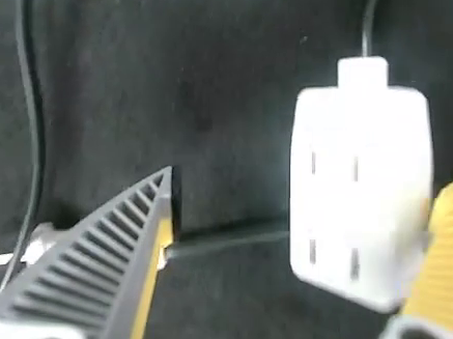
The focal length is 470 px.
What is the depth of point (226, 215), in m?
0.141
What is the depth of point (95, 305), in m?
0.084
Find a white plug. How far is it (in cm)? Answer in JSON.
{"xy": [361, 145], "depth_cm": 11.1}
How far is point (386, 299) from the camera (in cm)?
11.1
